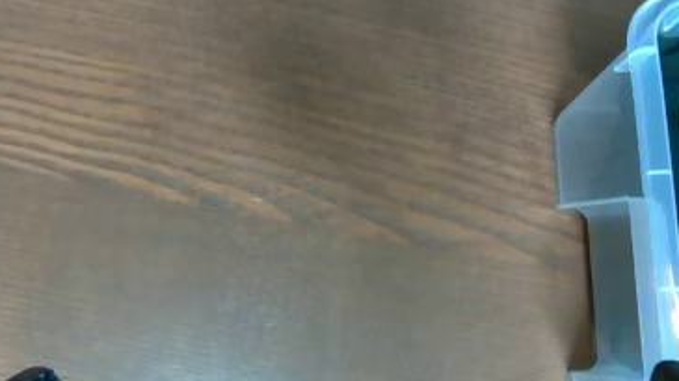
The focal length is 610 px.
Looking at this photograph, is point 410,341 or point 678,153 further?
point 410,341

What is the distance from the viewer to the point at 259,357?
36.1cm

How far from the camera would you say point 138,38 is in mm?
385

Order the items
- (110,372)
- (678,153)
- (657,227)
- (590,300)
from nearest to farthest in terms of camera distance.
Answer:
(657,227) < (678,153) < (110,372) < (590,300)

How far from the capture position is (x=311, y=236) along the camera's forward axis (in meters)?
0.375

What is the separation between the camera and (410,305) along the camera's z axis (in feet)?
1.226

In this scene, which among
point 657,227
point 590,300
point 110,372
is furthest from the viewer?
point 590,300

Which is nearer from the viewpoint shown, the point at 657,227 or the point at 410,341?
the point at 657,227

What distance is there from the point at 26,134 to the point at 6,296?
98 millimetres

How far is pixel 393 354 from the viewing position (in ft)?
1.209

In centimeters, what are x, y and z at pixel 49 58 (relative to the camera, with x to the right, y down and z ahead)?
(-18.2, -8.3, 37.7)

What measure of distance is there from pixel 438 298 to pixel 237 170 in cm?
14.8

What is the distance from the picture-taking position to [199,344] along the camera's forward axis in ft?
1.177

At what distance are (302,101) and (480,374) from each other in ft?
0.669

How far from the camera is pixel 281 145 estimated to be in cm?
38.2

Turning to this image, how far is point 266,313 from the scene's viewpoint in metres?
0.365

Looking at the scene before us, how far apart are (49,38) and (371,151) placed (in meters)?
0.216

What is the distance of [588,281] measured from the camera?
15.25 inches

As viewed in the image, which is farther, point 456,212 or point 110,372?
point 456,212

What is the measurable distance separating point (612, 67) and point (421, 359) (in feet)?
0.653

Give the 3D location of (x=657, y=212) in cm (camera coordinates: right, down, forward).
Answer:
(13.6, 1.0, 25.7)

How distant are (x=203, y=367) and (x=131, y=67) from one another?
191 mm

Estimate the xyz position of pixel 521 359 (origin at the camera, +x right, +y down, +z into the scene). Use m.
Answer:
(0.113, 0.105, 0.375)
